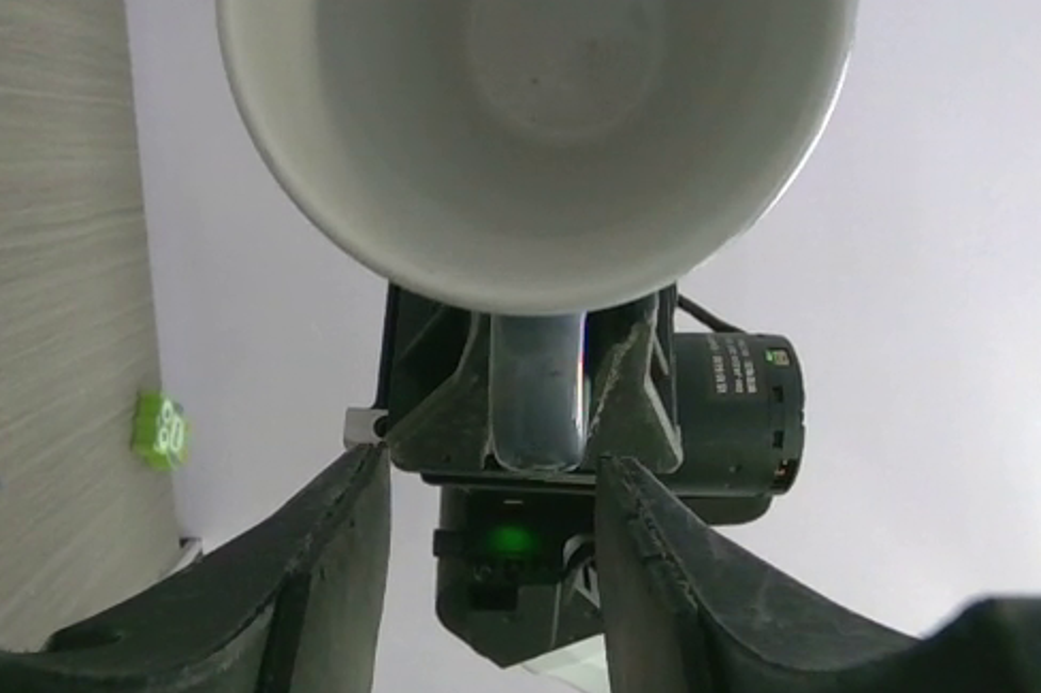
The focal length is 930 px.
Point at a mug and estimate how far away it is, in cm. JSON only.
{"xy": [538, 11], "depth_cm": 12.0}
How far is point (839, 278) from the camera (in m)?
0.77
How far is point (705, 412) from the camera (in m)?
0.30
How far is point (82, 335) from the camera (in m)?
0.63
